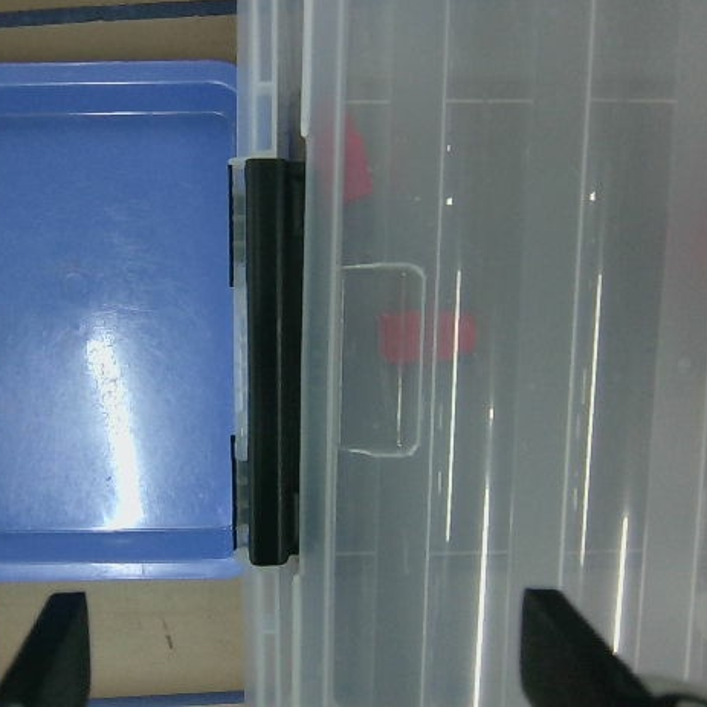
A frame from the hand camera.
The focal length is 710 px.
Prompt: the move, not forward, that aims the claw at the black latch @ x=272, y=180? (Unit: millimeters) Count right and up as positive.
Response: -5, 111

